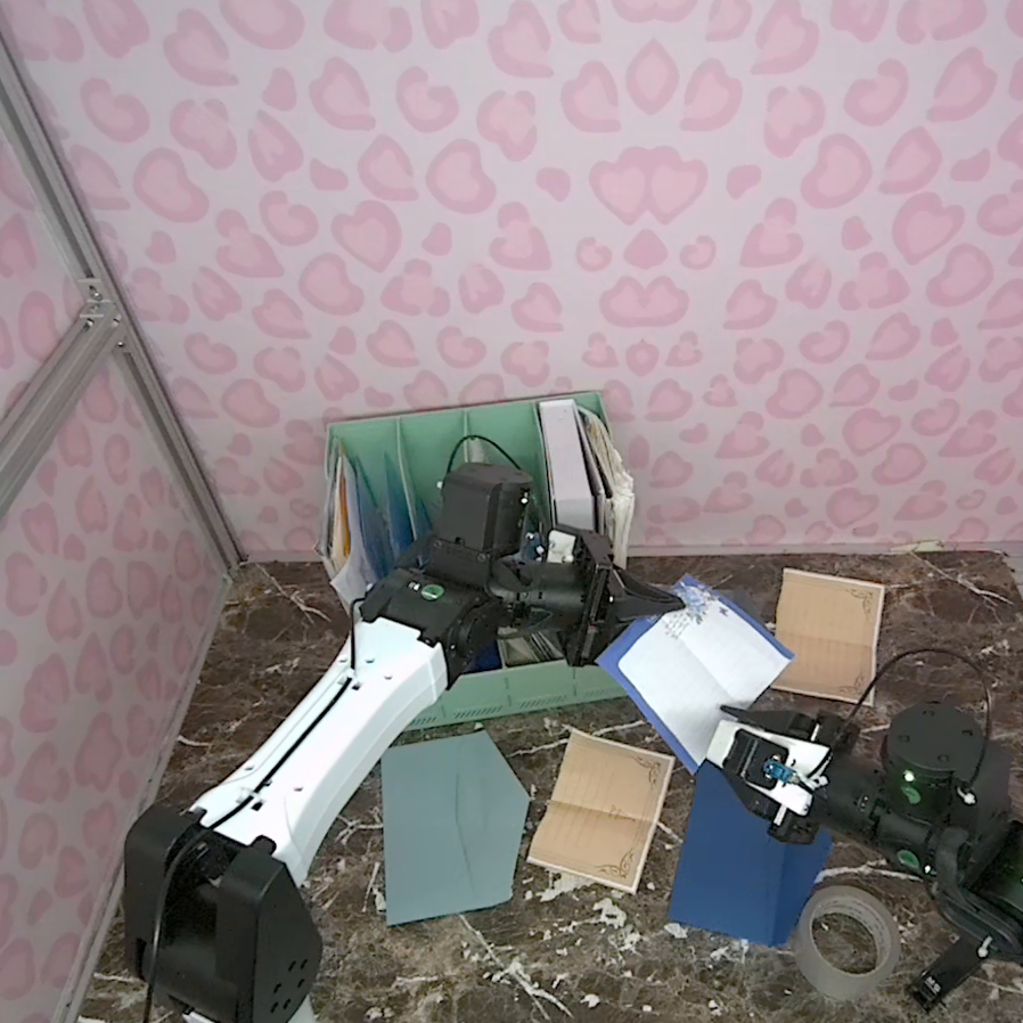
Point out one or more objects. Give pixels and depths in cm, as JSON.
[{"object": "clear tape roll", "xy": [844, 942], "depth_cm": 87.9}]
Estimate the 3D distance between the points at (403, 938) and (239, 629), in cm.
50.4
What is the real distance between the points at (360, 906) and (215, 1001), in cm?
44.9
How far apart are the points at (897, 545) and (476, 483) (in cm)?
85.0
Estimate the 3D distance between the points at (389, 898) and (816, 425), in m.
0.782
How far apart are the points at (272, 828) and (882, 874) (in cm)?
68.9
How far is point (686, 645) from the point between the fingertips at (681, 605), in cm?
3.8
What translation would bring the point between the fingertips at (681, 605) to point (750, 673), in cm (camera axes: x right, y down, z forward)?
6.0, 6.0, 0.0
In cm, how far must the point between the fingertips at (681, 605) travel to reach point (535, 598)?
14.1
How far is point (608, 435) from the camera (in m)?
0.991
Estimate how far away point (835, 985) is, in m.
0.848
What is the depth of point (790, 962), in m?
0.866
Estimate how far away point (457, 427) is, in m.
0.998
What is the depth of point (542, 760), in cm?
102.4
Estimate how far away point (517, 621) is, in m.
0.680
